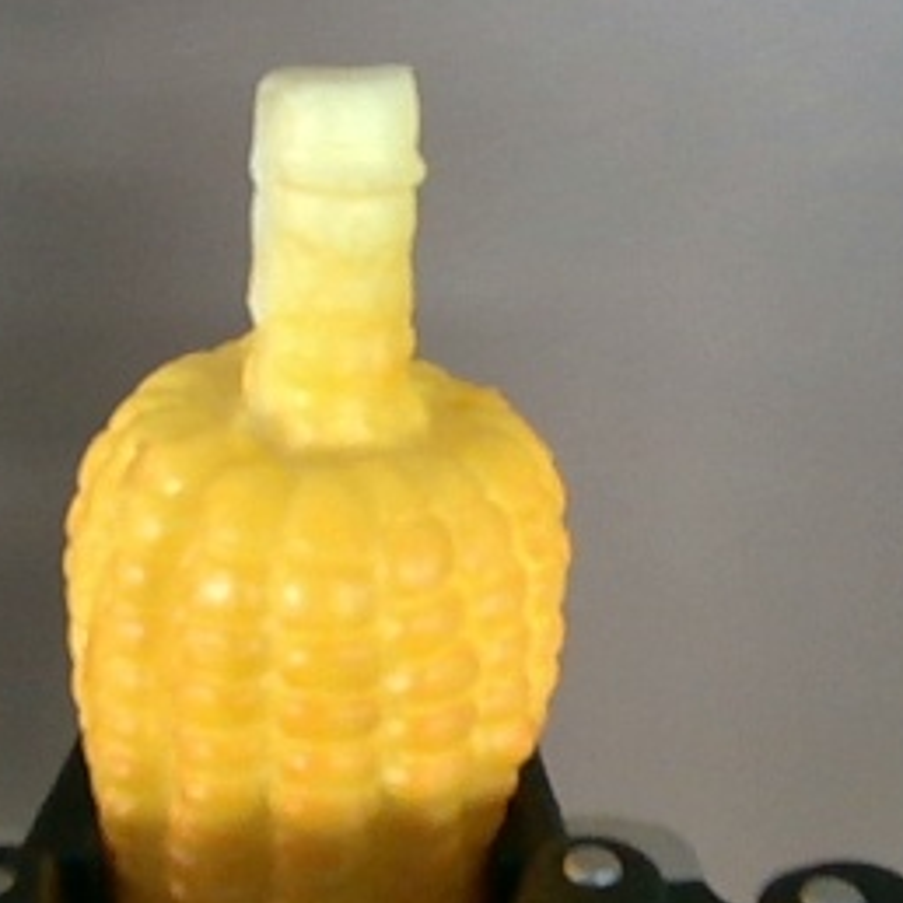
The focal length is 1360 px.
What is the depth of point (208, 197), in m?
0.280
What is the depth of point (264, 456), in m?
0.123
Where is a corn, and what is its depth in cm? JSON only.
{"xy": [313, 519], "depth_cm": 11.8}
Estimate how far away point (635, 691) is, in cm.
31.5
